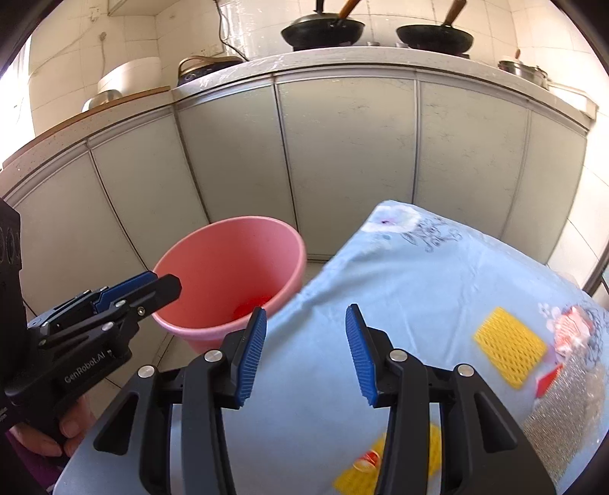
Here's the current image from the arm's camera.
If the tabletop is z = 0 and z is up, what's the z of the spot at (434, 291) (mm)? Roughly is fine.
About 0 mm.
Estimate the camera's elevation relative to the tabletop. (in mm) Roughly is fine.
About 199 mm.
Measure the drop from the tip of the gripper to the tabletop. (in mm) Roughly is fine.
About 86 mm.
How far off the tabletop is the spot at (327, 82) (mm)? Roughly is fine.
About 191 mm.
